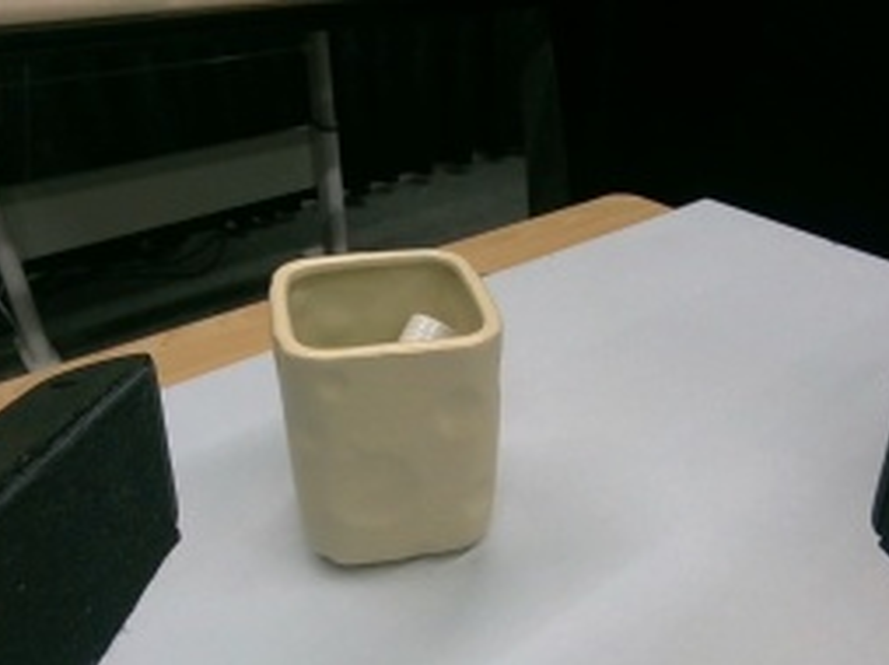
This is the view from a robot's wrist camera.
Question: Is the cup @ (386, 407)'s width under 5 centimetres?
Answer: No

